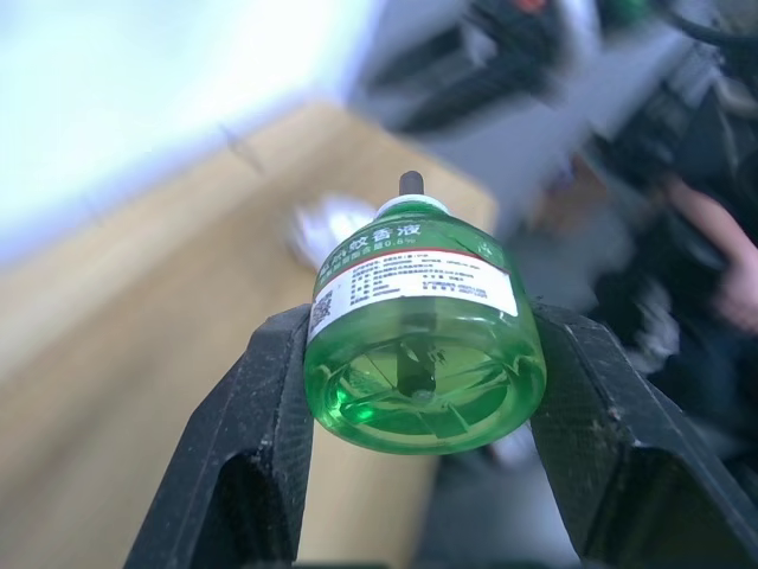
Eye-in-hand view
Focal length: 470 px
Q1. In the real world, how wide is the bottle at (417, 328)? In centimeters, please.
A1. 4.6

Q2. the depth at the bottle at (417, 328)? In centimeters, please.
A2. 6.8

